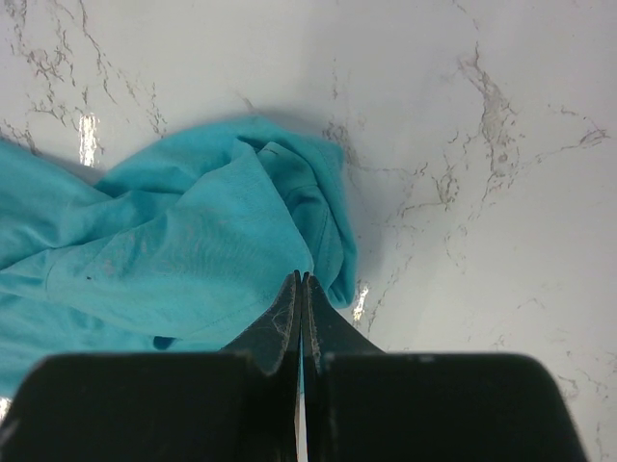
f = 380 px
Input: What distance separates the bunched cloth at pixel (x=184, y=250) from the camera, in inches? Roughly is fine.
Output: ~8in.
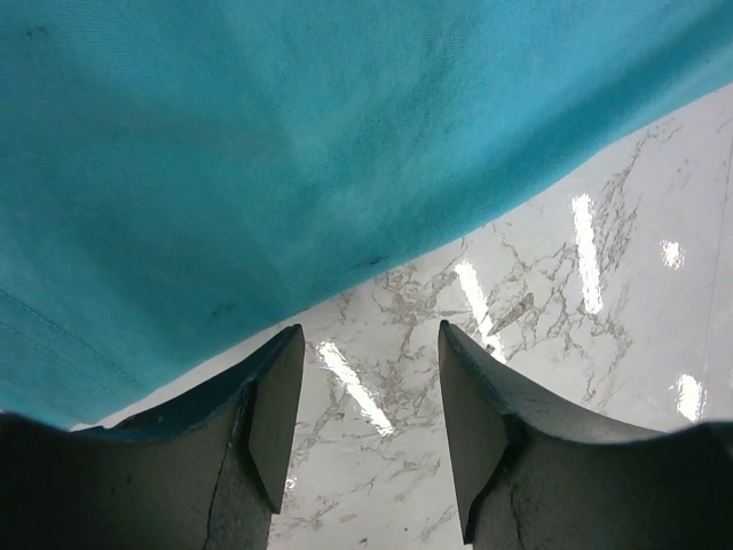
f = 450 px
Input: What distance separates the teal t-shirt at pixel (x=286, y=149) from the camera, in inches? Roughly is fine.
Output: ~5in.
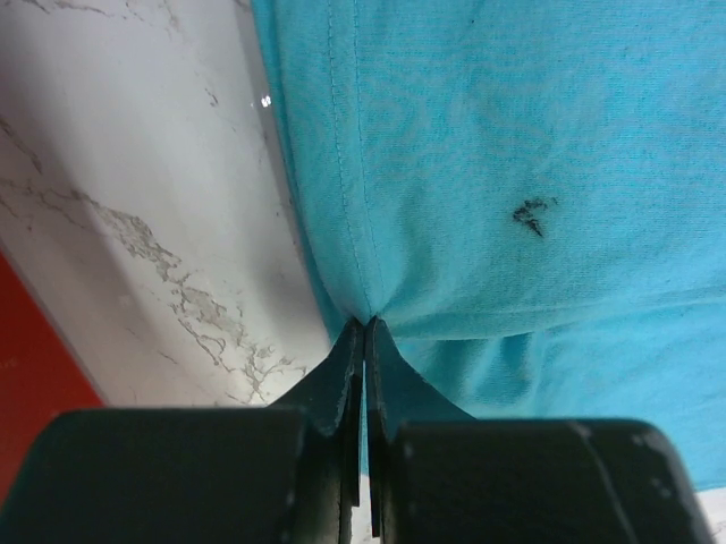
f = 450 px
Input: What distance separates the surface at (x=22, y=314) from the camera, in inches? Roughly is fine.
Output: ~5in.
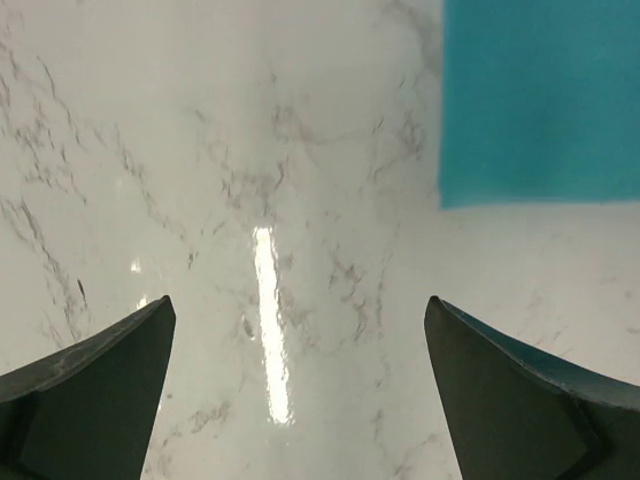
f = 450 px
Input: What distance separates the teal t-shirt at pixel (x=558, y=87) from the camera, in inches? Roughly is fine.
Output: ~8in.
